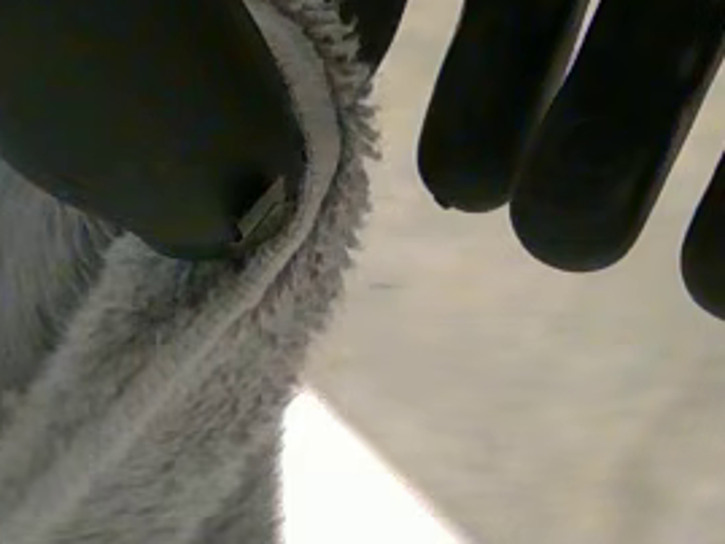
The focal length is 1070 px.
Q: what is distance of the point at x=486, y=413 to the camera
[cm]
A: 72.6 cm
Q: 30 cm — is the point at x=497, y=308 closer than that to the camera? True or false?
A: false
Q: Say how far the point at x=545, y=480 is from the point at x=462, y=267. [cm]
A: 15.8 cm
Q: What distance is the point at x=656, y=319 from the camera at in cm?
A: 66.0 cm
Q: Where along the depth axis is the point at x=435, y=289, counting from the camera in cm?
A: 75.9 cm
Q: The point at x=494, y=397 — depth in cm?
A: 72.3 cm
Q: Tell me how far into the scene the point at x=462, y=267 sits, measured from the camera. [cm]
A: 74.7 cm
